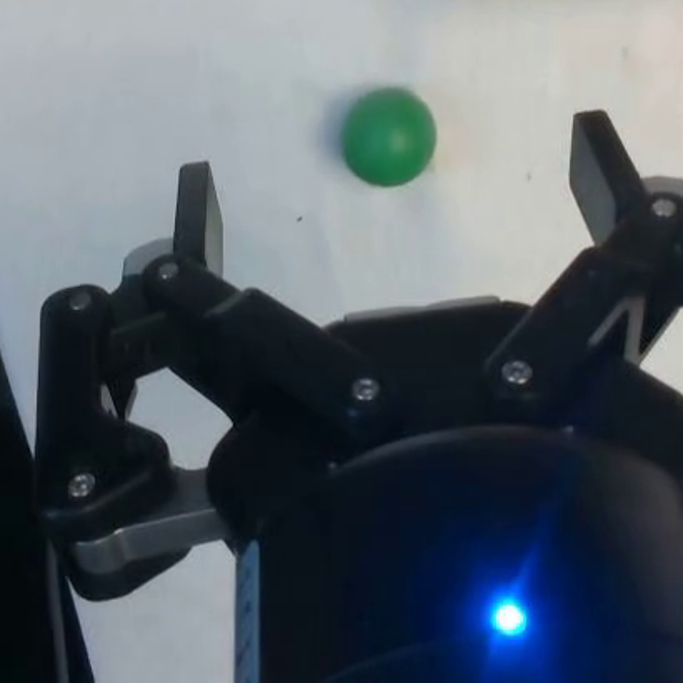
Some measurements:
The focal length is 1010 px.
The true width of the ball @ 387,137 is 4.2 cm.
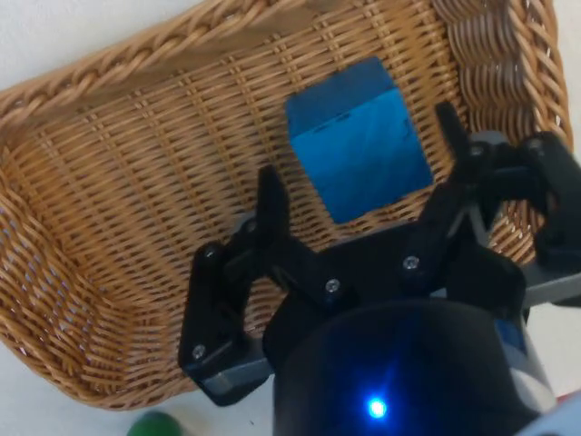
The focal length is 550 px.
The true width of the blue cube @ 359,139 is 5.0 cm.
